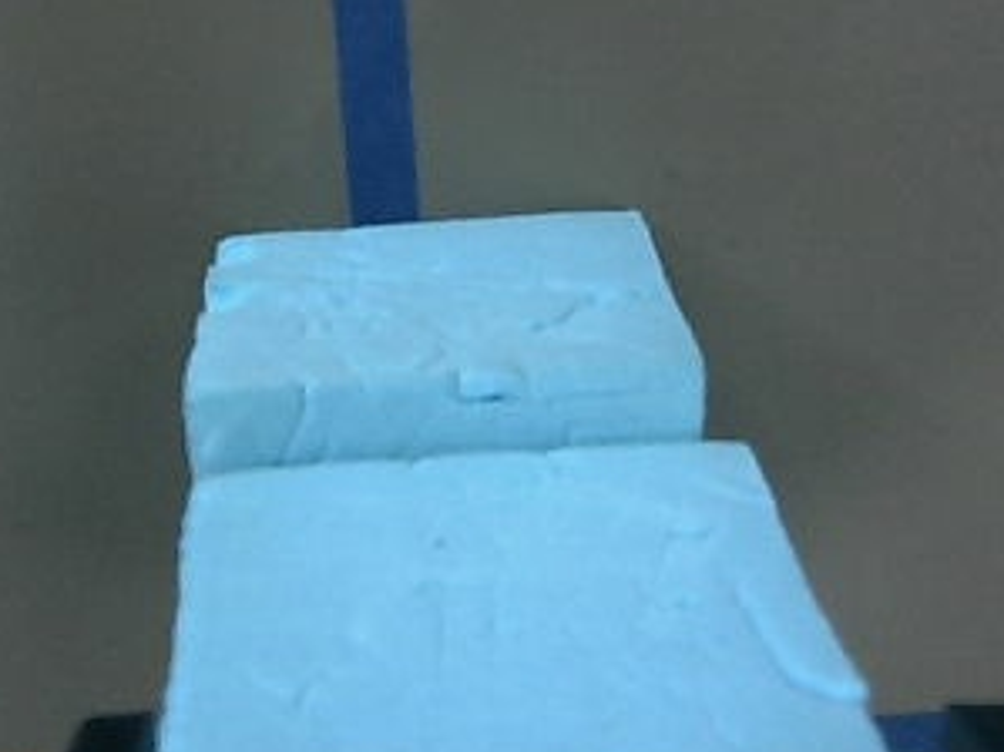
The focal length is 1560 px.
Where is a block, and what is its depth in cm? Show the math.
Location: (522, 740)
Opposite edges: (162, 726), (871, 726)
Apparent size = 871 - 162 = 709 px
Physical size: about 5.9 cm
Distance from the camera = focal length * physical size / apparent size = 1560 * 5.9 / 709 = 13.0 cm
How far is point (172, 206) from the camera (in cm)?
22.4
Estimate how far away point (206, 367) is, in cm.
17.8
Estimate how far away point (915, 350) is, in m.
0.231
